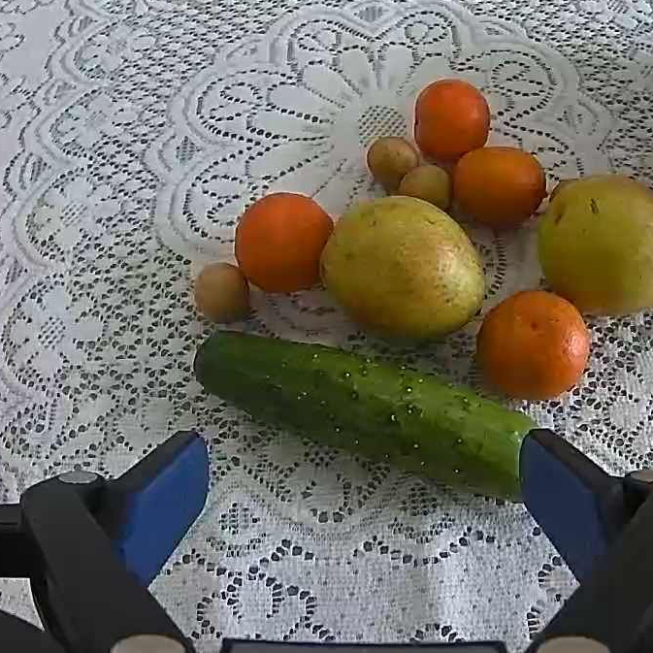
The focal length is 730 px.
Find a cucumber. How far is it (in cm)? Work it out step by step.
Location: (388, 413)
Endpoints: (349, 450), (378, 360)
Span in the image = √((378 - 349)² + (450 - 360)²) = 95 px
Actual span ≈ 3.8 cm
Distance from the camera = focal length × actual span / span in the image = 730 × 3.8 / 95 = 29.2 cm
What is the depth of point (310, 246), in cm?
32.0
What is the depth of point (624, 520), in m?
0.097
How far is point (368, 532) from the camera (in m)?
0.282
